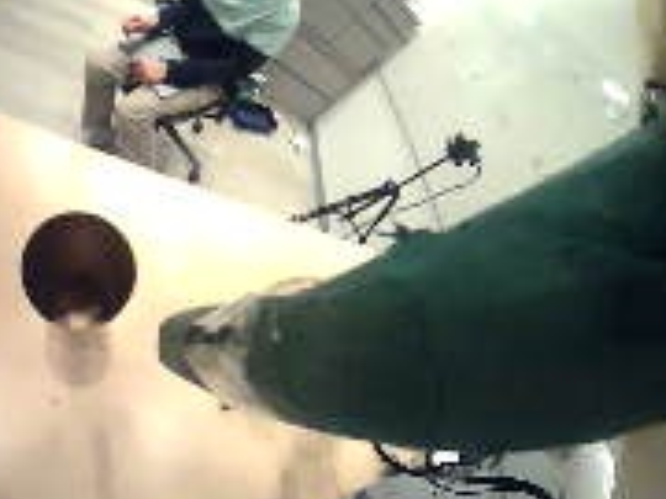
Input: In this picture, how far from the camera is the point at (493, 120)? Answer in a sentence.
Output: It's roughly 4.2 feet from the lens.
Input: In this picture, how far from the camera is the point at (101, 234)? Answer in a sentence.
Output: It's roughly 0.7 feet from the lens.
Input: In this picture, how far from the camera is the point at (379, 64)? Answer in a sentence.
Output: It's roughly 6.7 feet from the lens.
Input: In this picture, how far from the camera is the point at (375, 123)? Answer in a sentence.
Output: It's roughly 6.4 feet from the lens.
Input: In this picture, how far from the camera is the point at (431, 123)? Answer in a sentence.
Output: It's roughly 5.2 feet from the lens.
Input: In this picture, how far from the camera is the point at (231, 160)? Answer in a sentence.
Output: It's roughly 5.4 feet from the lens.
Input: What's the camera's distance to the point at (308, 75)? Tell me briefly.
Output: Around 6.7 feet.
